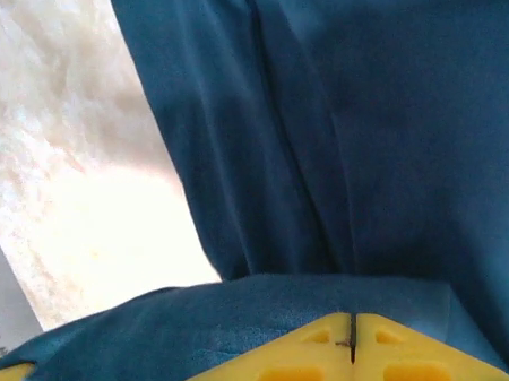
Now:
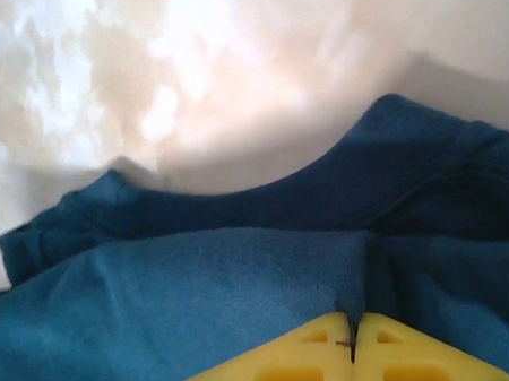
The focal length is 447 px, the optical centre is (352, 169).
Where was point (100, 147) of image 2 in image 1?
out of view
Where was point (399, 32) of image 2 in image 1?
out of view
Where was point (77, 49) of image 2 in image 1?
out of view
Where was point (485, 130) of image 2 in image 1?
out of view
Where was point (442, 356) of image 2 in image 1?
on the gripper
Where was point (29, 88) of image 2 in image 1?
out of view
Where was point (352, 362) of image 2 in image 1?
on the gripper
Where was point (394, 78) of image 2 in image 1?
out of view
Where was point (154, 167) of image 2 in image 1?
out of view
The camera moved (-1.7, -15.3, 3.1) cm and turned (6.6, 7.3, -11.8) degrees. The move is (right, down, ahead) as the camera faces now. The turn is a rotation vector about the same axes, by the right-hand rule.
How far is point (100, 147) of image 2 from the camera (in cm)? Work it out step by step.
In image 1: out of view, so can't triangulate
Depth by eye ≈ 18.8 cm
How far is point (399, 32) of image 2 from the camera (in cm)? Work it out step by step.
In image 1: out of view, so can't triangulate
Depth by eye ≈ 11.5 cm
